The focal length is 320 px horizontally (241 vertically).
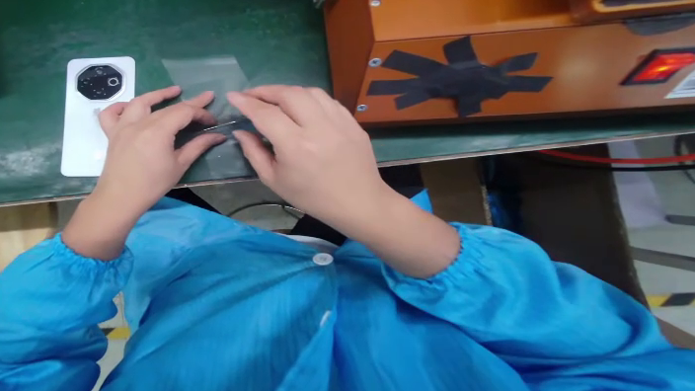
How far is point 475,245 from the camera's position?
29.4 cm

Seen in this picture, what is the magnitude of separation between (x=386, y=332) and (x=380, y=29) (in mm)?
272

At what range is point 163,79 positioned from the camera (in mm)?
263

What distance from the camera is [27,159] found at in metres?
0.226

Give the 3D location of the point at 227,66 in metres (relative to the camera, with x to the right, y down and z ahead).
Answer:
(-0.106, -0.167, 0.281)

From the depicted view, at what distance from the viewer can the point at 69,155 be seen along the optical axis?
0.781 feet

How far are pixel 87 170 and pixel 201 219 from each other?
203mm

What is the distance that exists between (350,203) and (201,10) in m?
0.293

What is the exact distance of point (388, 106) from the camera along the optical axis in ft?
0.880

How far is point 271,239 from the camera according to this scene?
1.333 feet

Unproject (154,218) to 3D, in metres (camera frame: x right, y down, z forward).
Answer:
(-0.267, 0.055, 0.417)

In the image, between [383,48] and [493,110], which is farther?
[493,110]

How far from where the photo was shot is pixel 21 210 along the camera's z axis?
1.494ft

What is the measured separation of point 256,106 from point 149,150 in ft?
0.305

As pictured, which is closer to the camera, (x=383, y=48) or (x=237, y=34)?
(x=383, y=48)

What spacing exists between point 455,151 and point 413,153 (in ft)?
0.118

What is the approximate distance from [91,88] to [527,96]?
1.218ft

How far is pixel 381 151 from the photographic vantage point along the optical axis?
1.109ft

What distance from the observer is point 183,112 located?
222 mm

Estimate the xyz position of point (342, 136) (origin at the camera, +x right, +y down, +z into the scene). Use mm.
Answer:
(-2, -51, 224)
